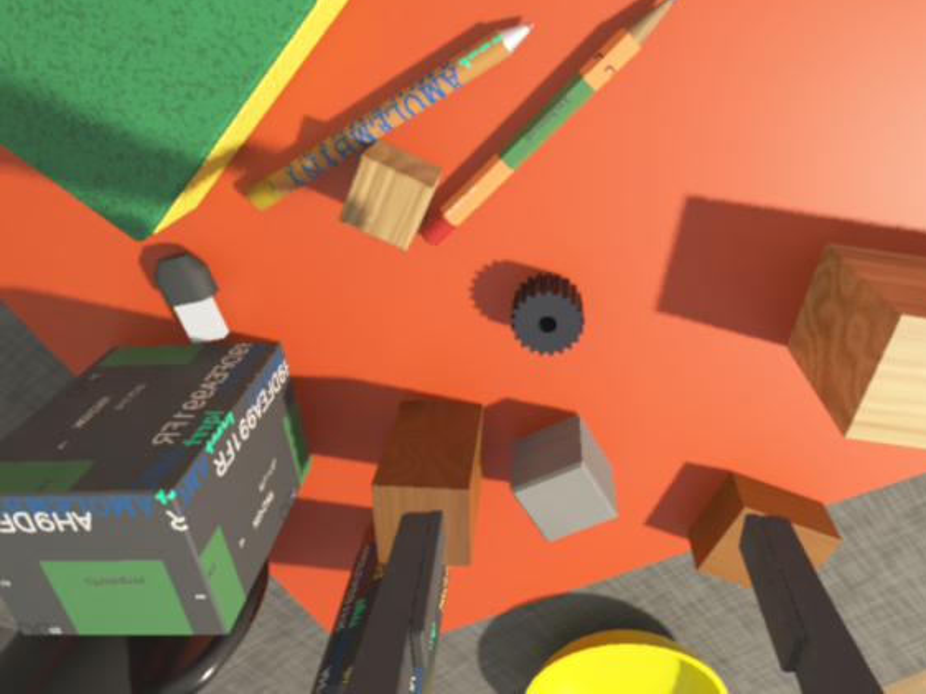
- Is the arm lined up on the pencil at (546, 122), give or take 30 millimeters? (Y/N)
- N.
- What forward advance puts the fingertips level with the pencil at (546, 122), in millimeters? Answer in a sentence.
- The remaining forward travel before the fingers are even with the pencil at (546, 122) is 118 millimeters.
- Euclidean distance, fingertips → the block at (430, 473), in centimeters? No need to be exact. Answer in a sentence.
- Measured from the fingertips, the block at (430, 473) is 11 centimeters away.
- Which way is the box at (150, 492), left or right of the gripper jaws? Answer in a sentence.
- Compared with the jaws, the box at (150, 492) is off to the left.
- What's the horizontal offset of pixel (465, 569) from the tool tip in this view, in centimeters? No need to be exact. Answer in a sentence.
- Compared with the fingertips, pixel (465, 569) sits off to the side by 5 centimeters to the left.
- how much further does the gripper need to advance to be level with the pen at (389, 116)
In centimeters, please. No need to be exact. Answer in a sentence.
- In the pointing direction, the distance still to close between the jaws and the pen at (389, 116) is 12 centimeters.
